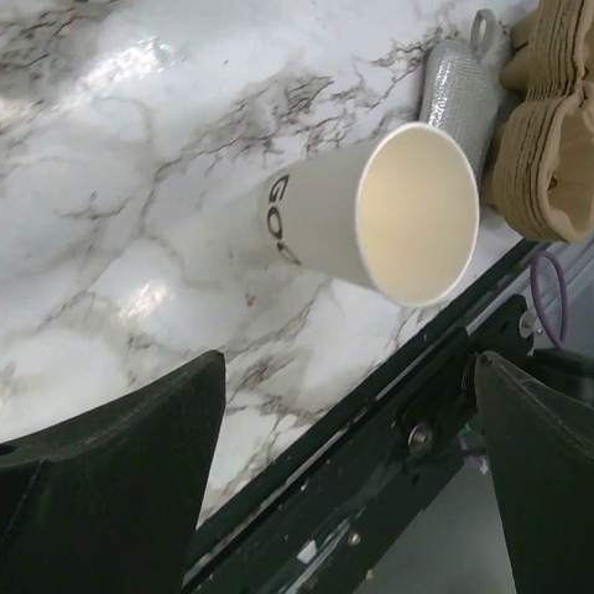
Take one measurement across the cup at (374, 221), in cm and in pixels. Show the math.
Real size ≈ 8.0 cm
Opposite edges: (348, 147), (404, 304)
Size in pixels = sqrt((404 - 348)^2 + (304 - 147)^2) = 167 px
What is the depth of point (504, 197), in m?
0.386
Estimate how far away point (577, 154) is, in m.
0.415
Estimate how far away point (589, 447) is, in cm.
7.7
